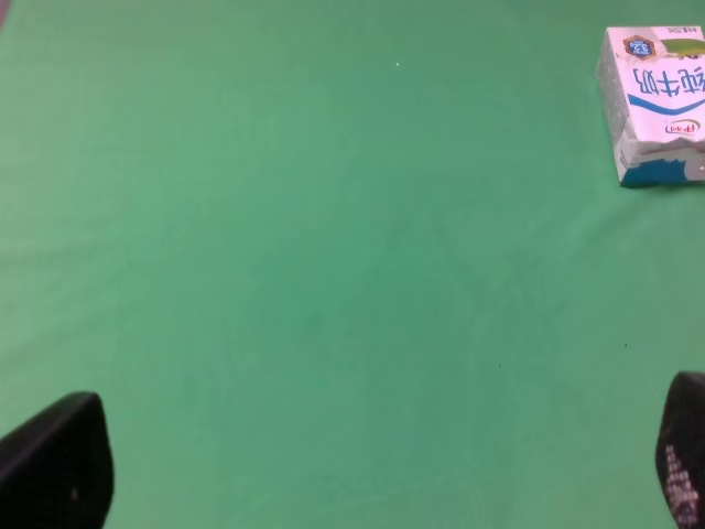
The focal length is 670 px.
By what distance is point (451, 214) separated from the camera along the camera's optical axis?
44.2cm

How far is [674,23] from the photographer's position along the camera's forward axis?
546mm

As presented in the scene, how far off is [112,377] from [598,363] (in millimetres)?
275

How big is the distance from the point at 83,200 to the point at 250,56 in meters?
0.174

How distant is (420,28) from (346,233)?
0.212 metres

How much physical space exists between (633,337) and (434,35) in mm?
287

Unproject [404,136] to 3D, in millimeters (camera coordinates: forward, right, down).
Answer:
(481, 39, -90)

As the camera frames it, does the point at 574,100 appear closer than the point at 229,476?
No

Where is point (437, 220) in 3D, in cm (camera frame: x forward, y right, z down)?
(43.9, 5.7, -2.6)

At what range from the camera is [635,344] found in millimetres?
389

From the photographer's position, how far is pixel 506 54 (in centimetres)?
52.7

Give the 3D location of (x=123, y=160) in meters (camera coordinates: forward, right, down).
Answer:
(0.471, -0.159, -0.070)

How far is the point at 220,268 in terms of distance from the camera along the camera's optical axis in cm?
42.1

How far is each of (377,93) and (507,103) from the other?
0.096m

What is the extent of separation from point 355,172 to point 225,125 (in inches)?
4.13

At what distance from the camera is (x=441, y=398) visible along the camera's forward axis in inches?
14.66

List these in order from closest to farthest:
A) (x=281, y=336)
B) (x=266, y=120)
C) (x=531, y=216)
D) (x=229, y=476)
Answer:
(x=229, y=476) → (x=281, y=336) → (x=531, y=216) → (x=266, y=120)

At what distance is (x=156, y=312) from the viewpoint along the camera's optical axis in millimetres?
404

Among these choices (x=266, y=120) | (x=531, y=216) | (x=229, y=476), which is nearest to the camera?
(x=229, y=476)

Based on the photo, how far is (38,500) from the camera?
88 millimetres

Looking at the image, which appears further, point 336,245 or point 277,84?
point 277,84

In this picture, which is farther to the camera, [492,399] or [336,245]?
[336,245]

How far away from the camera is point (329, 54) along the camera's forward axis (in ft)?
1.737
